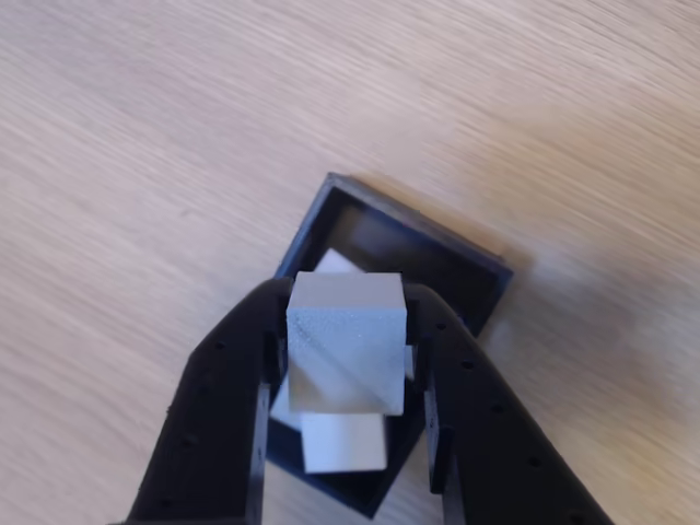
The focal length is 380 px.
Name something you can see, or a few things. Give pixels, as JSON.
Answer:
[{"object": "held block", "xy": [347, 342]}, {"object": "box", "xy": [438, 246]}]

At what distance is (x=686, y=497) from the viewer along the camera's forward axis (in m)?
0.172
